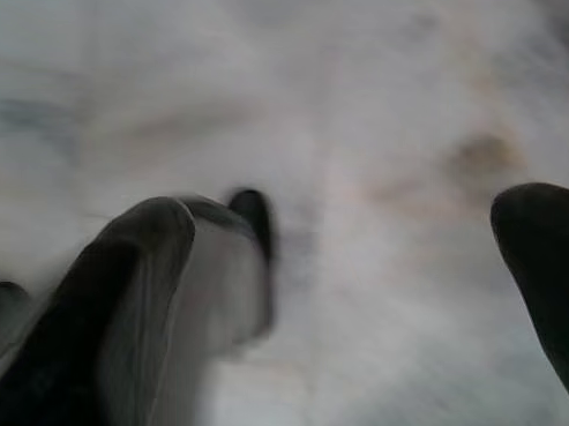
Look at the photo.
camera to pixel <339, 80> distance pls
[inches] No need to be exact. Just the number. 24
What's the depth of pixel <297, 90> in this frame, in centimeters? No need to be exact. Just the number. 61
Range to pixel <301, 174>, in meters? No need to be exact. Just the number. 0.62
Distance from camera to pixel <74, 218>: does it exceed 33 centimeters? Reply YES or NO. YES.
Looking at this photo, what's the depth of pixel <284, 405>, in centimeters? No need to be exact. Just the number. 65
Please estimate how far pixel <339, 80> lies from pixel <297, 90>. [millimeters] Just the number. 58
